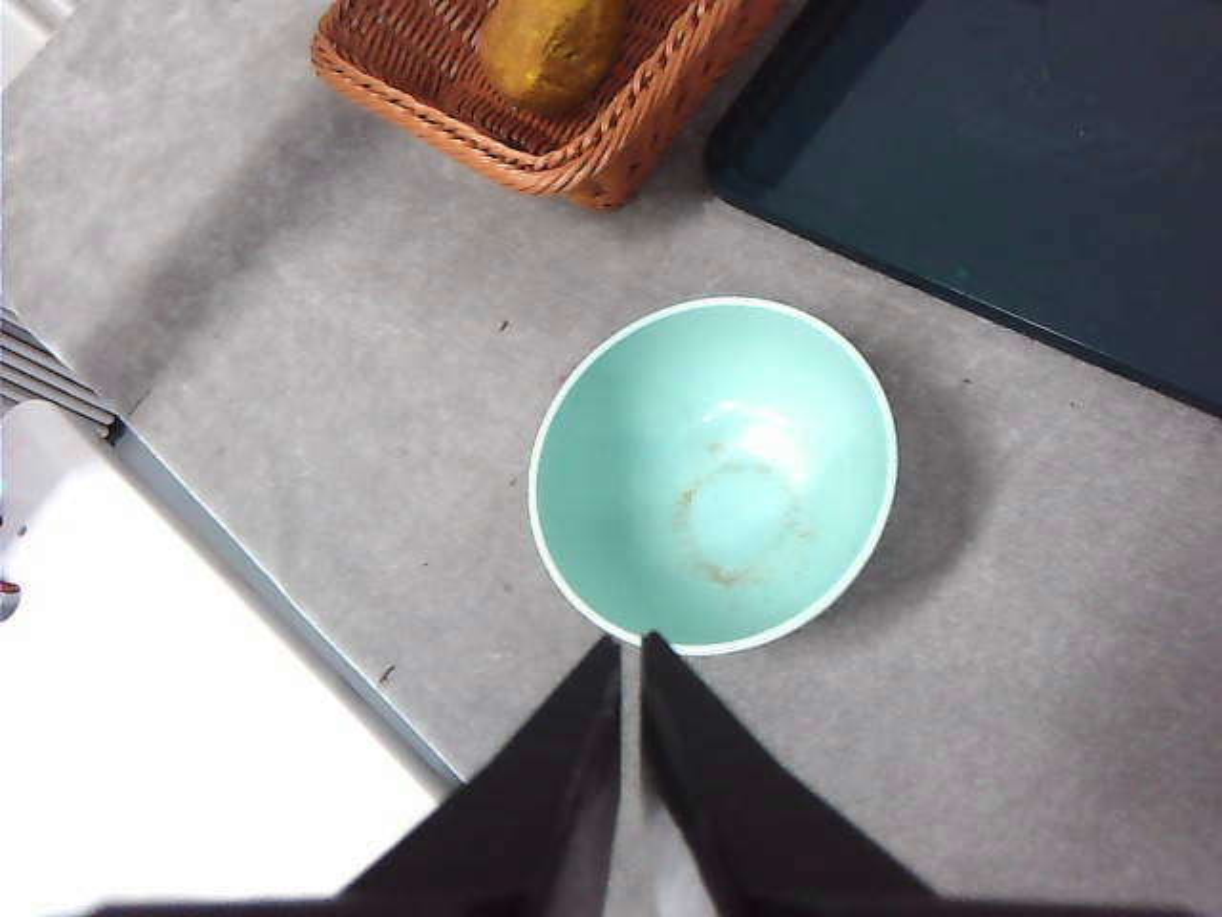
Question: What would you say the width of the bowl is (inches)? Leave out the unit.
Answer: 4.6

Question: The brownish-orange fruit and the wicker basket: which is further from the camera?
Answer: brownish-orange fruit

